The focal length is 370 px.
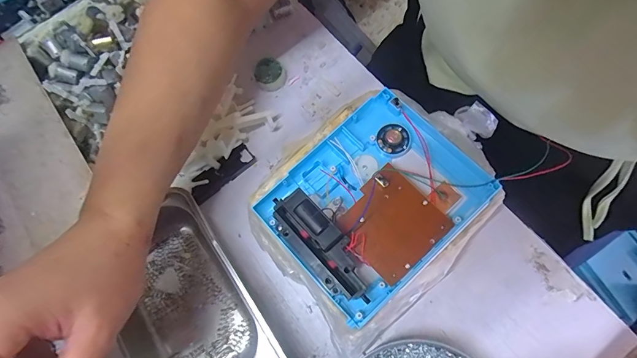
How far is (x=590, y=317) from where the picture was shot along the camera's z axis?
30.0cm

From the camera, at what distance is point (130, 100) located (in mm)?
253

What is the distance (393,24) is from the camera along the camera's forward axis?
40.08 inches

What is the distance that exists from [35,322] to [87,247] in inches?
1.70

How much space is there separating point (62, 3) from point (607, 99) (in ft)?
1.85

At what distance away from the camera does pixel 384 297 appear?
285 millimetres

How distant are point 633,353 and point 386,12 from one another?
3.096ft

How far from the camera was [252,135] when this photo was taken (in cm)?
38.1

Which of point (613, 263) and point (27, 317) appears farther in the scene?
point (613, 263)

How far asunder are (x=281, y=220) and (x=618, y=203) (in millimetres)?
358

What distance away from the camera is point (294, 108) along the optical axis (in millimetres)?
388

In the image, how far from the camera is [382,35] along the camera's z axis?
101.5 cm

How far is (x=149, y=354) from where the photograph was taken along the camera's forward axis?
32.5cm

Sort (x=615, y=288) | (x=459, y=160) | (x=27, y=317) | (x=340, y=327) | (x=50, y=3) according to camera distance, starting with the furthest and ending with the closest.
(x=615, y=288), (x=50, y=3), (x=459, y=160), (x=340, y=327), (x=27, y=317)

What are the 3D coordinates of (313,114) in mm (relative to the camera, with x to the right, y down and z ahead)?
(-5, -67, 384)

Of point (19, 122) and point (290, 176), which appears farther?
point (19, 122)

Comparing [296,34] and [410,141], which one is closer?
[410,141]

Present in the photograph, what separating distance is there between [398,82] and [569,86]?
0.22 metres

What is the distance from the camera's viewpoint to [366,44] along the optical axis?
810 millimetres

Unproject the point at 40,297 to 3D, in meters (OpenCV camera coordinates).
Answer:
(-0.140, 0.060, 0.185)

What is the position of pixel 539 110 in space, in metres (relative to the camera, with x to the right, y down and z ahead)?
(0.165, -0.051, 0.273)

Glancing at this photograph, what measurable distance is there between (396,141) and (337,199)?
72 millimetres

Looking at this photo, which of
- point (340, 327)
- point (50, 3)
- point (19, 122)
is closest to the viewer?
point (340, 327)
